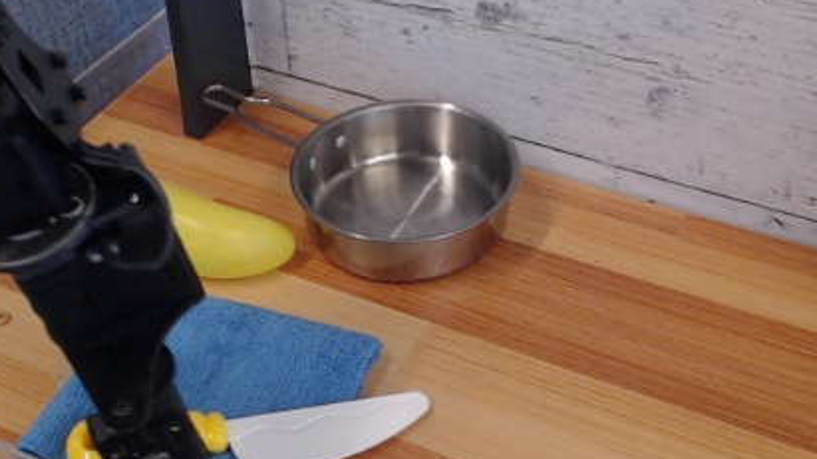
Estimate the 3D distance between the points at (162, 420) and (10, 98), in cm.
10.5
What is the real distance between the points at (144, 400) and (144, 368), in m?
0.014
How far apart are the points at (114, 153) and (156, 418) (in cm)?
8.0
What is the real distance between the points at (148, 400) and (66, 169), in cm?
7.4
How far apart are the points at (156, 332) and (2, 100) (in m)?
0.084
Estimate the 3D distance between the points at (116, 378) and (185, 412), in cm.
2.9
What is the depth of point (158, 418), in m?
0.369
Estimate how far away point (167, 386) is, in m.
0.379
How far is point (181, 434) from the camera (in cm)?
37.9
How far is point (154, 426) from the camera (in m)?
0.371
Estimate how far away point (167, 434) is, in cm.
37.6
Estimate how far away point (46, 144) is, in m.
0.333
